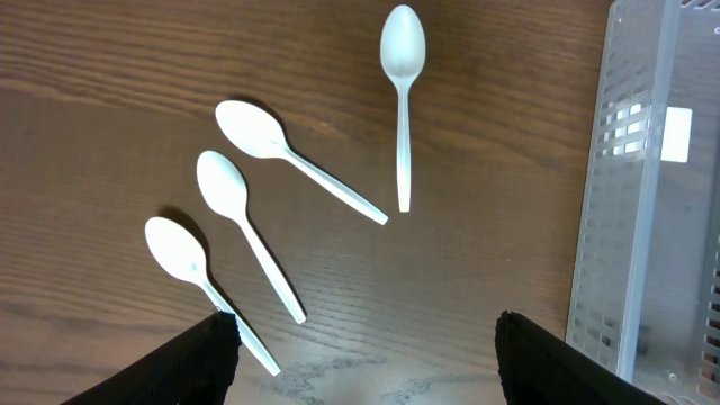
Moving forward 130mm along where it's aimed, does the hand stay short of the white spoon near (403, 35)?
Yes.

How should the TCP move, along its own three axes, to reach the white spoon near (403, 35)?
Move 3.3cm right, 6.4cm up and 25.7cm forward.

